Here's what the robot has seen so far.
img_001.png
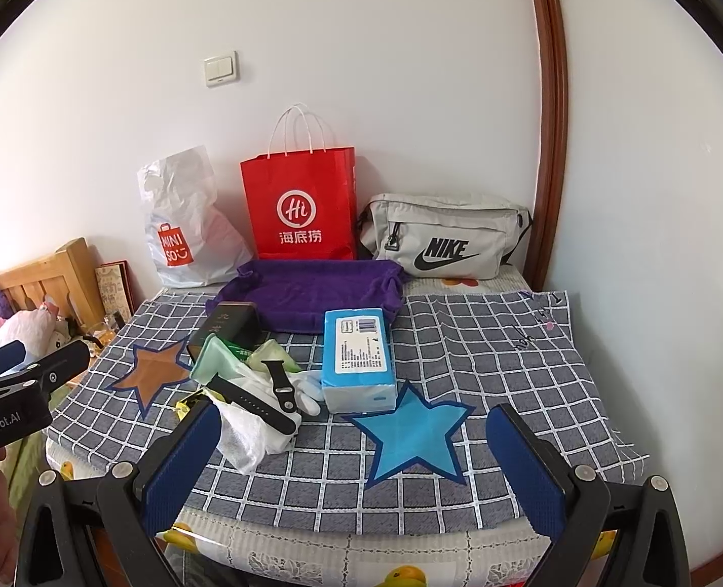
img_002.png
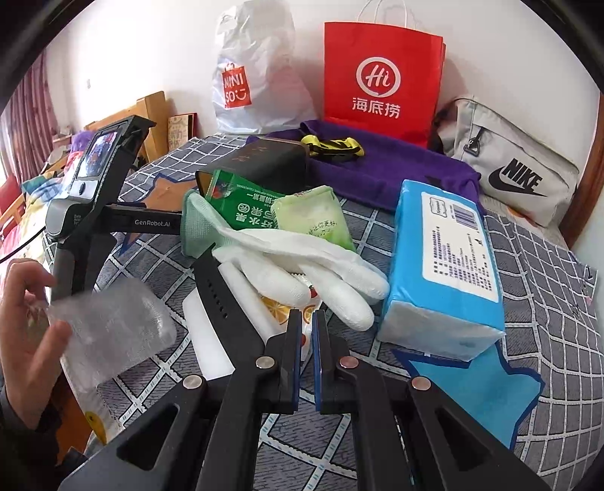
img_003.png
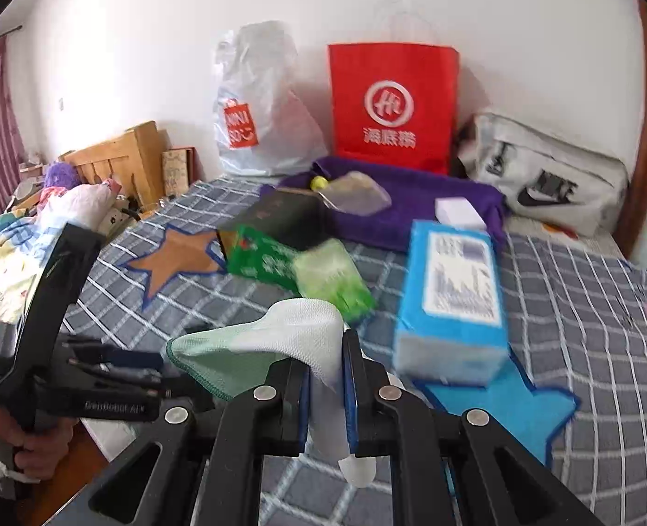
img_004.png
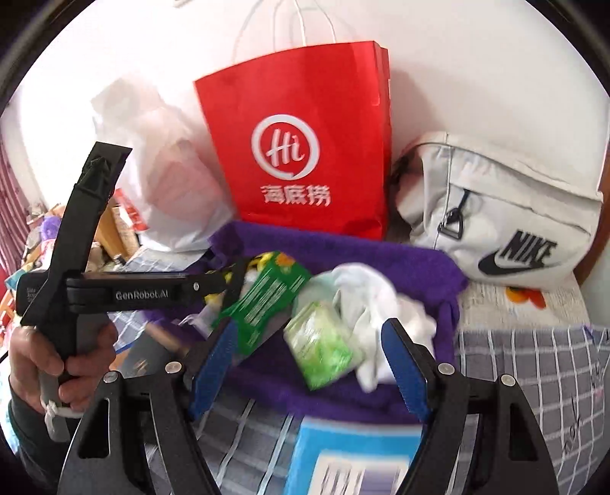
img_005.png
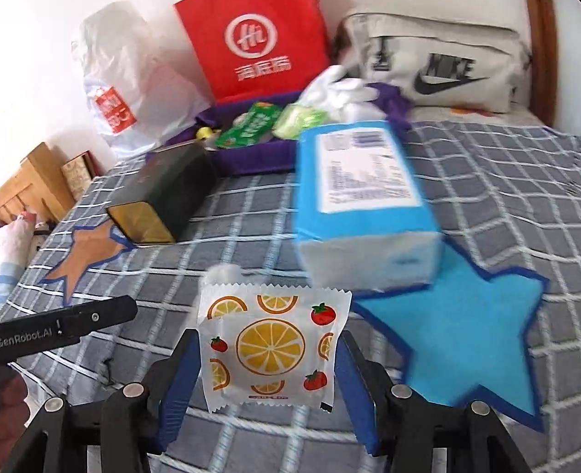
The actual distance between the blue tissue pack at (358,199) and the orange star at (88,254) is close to 347 millimeters.
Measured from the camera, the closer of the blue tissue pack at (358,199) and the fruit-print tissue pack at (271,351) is the fruit-print tissue pack.
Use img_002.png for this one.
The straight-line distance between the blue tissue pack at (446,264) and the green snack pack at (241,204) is 174 millimeters.
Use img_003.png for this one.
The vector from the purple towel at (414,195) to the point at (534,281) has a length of 254 millimeters.
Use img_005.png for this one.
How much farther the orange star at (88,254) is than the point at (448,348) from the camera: 169 millimeters.
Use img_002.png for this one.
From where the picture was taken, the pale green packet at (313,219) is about 186 millimeters away.
